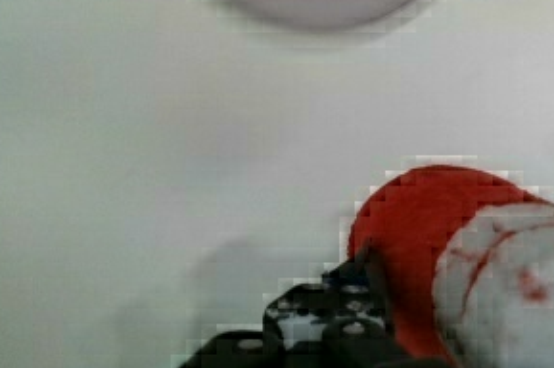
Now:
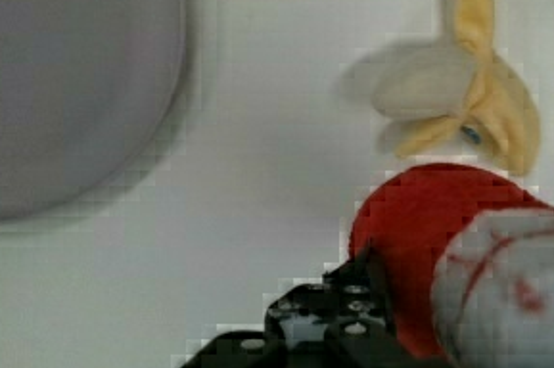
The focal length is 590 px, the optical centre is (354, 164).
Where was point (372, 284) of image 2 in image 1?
on the gripper
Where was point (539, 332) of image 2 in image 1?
moved
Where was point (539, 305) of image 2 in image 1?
moved
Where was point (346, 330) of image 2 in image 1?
on the gripper
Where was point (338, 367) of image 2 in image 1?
on the gripper
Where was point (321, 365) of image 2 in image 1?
on the gripper
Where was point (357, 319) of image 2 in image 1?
on the gripper
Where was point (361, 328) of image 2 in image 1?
on the gripper
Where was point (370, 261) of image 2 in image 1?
on the gripper
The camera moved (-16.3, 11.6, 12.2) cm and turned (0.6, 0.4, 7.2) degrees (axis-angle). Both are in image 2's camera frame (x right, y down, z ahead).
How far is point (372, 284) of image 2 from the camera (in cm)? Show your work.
Same point in image 1: it moves with the camera, so can't triangulate
Estimated depth ≈ 13.3 cm
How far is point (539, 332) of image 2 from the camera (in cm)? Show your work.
Same point in image 1: it moved, so can't triangulate
Estimated depth ≈ 10.8 cm
